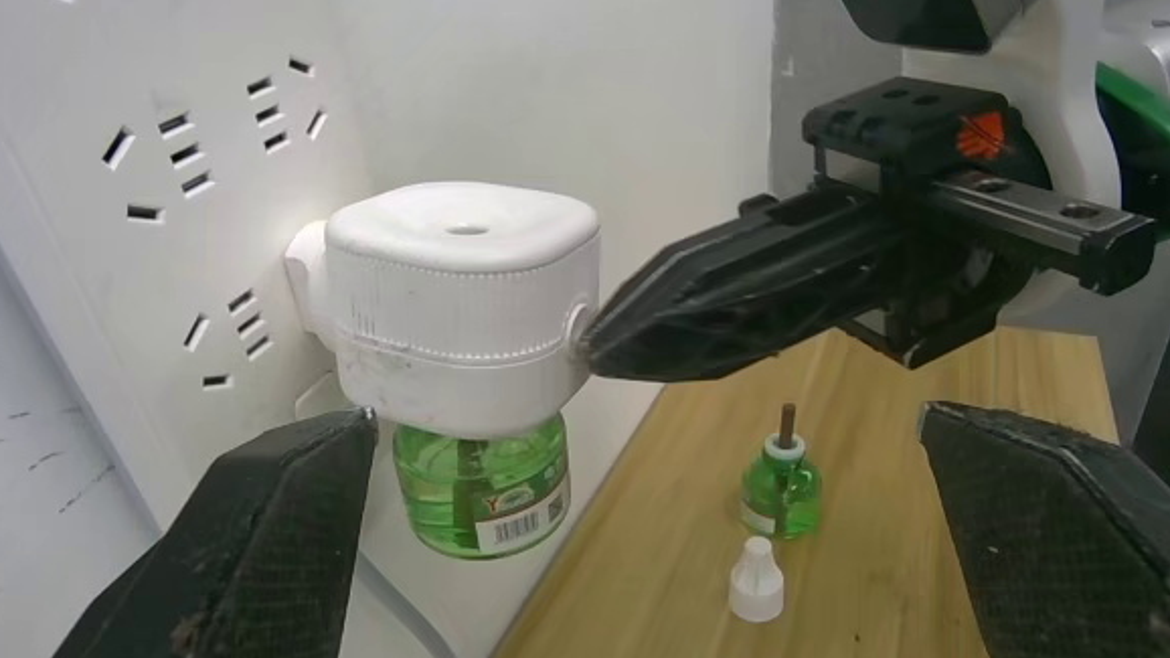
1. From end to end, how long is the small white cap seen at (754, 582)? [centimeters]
4.2 cm.
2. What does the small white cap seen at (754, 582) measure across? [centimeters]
2.4 cm.
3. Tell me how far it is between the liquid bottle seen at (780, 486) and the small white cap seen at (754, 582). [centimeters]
6.1 cm.
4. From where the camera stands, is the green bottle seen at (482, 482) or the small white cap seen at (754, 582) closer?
The green bottle.
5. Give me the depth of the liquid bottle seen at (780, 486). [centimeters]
41.3 cm.
